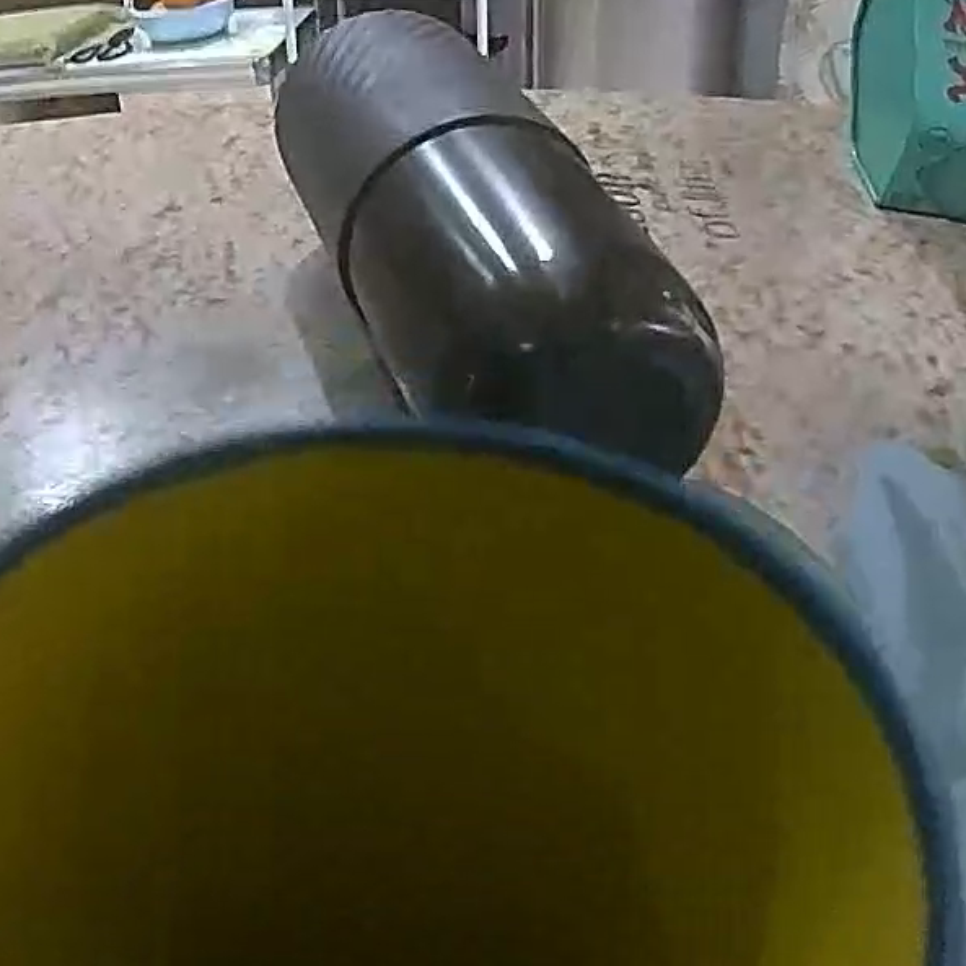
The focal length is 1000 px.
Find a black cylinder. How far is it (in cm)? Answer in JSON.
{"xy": [500, 285], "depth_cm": 20.3}
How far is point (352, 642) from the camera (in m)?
0.095
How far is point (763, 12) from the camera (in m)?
1.387
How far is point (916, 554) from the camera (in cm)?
21.2
